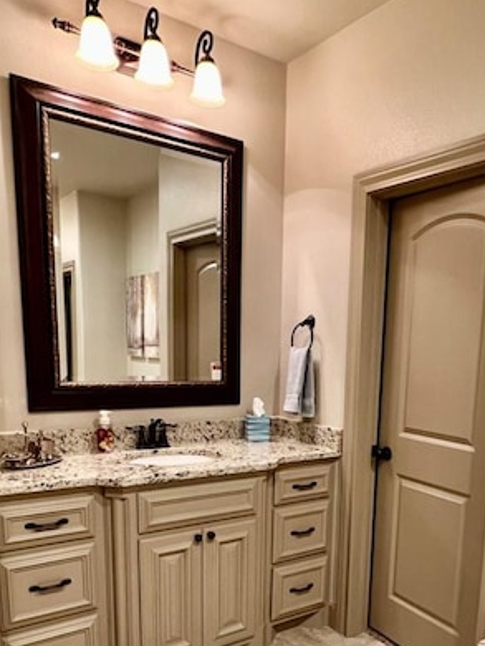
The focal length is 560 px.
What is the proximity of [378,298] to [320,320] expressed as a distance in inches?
12.5

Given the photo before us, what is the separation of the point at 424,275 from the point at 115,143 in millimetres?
1379

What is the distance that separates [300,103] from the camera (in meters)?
2.96

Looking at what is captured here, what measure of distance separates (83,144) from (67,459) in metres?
1.25

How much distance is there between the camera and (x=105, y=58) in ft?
7.82

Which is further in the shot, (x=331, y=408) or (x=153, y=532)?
(x=331, y=408)

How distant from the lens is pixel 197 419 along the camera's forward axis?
8.87 ft

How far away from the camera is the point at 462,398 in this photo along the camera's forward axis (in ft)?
7.03

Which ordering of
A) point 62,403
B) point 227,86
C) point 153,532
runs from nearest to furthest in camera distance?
point 153,532
point 62,403
point 227,86

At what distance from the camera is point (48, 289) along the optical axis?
2.39m

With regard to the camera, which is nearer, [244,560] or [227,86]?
[244,560]

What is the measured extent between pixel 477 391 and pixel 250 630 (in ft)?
4.57

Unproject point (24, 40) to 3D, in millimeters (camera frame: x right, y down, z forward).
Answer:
(-771, -968, 2478)

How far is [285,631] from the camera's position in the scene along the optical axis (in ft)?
8.08

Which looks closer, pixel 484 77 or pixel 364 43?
pixel 484 77

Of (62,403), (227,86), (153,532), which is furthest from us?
(227,86)

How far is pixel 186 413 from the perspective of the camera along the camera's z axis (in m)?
2.69

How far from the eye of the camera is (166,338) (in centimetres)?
265

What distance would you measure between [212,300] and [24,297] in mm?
808

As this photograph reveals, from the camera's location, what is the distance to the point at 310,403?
8.71ft

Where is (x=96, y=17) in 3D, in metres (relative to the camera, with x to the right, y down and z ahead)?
(-0.49, -1.02, 2.38)

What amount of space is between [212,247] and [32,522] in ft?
4.84

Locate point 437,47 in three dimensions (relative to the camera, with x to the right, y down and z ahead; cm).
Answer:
(73, -95, 227)
